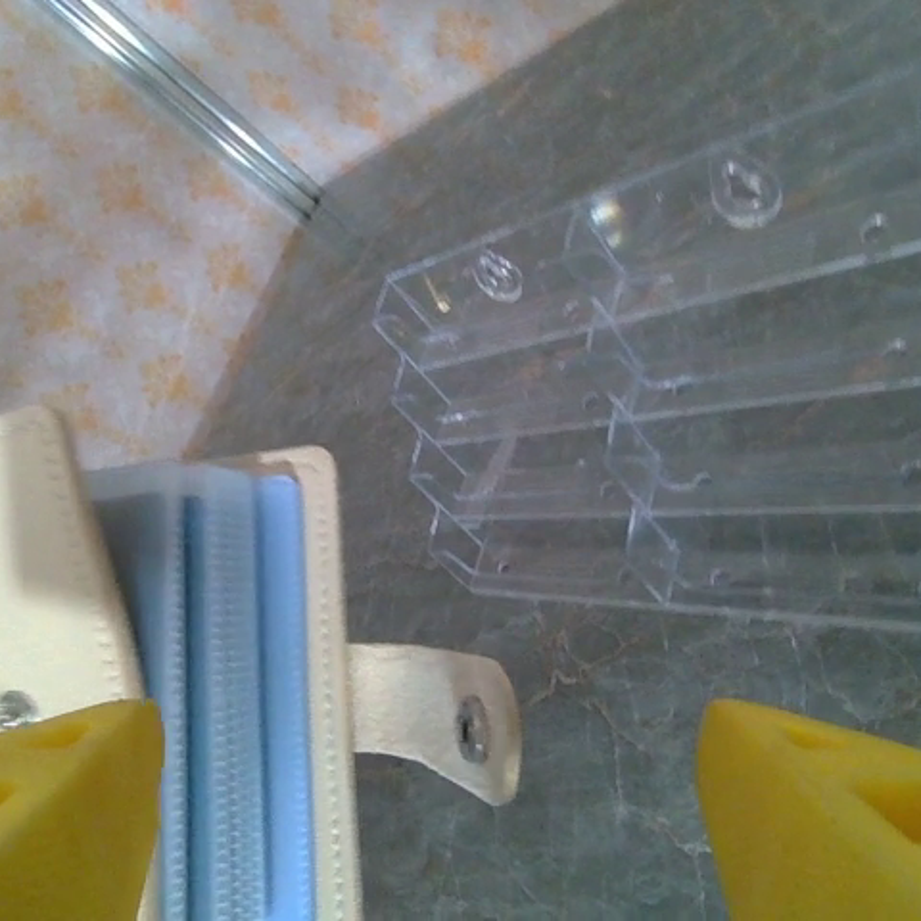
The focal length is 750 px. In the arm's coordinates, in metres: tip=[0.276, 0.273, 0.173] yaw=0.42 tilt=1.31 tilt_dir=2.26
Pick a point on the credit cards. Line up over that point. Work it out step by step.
Credit cards: at (221, 672)
Where the gripper would land: below the picture
Error right in the picture ≈ -0.051 m
Error up in the picture ≈ 0.026 m
Picture right, in the arm's axes = (cos(yaw), sin(yaw)) = (cos(0.42), sin(0.42)) = (0.913, 0.408)
Picture up, in the arm's axes = (-sin(yaw), cos(yaw)) = (-0.408, 0.913)
Move = error right * picture right + error up * picture up = -0.051 * (0.913, 0.408) + 0.026 * (-0.408, 0.913) = (-0.057, 0.003) m
Target = tip + move = (0.276, 0.273) + (-0.057, 0.003) = (0.219, 0.276) m
Distance to move = sqrt((-0.057)^2 + 0.003^2) = 0.057 m
Lined up before the move (within 0.02 m)? 0.057 >= 0.02, so no
